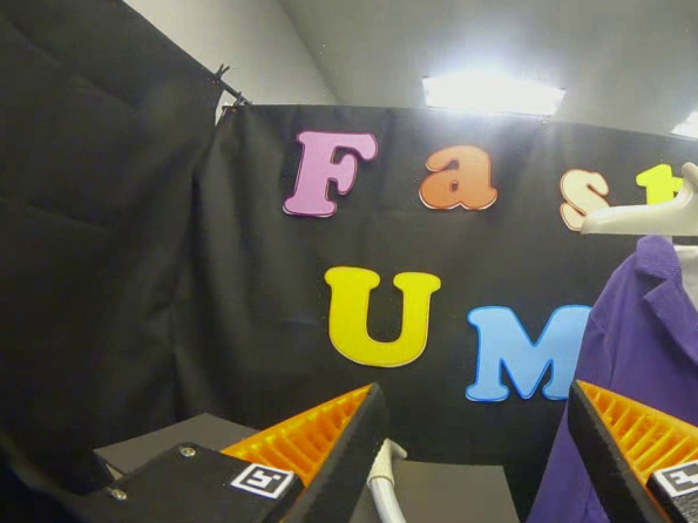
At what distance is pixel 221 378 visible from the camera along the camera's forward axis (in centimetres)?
103.4

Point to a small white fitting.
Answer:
(385, 457)

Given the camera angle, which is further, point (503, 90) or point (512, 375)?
point (503, 90)

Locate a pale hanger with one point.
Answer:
[685,218]

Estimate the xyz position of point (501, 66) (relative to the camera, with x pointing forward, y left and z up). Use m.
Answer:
(2.230, -0.987, 1.594)

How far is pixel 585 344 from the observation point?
17.01 inches

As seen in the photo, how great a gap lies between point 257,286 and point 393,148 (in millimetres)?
618

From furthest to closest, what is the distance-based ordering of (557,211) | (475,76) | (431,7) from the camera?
(475,76)
(431,7)
(557,211)

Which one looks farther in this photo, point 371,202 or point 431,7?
point 431,7

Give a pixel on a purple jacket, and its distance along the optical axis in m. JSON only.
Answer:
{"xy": [679, 373], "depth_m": 0.342}

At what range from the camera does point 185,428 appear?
1.939 feet

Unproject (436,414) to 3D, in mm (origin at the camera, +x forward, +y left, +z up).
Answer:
(937, -202, -472)

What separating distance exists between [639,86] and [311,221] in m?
2.725

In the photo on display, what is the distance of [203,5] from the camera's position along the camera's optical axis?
3.875ft

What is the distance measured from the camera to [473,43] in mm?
2054

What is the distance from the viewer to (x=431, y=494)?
454mm

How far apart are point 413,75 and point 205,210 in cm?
218.2

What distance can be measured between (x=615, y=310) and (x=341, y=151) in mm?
949

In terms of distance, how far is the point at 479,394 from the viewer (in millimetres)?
921

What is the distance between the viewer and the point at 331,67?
253.3 cm
